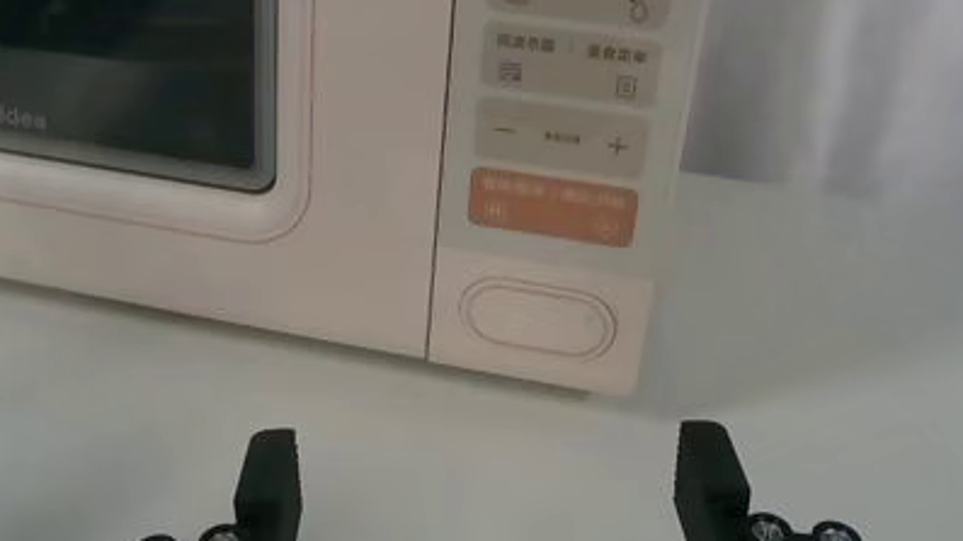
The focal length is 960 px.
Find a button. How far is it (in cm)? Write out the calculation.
Position in the image: (566, 323)
Endpoints: (461, 305), (615, 330)
Apparent size = sqrt((615 - 461)**2 + (330 - 305)**2) = 156 px
Physical size ~ 5.7 cm
Depth = focal length * physical size / apparent size = 960 * 5.7 / 156 = 35.1 cm
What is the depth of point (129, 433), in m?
0.34
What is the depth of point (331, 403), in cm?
36.4
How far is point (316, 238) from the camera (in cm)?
36.2
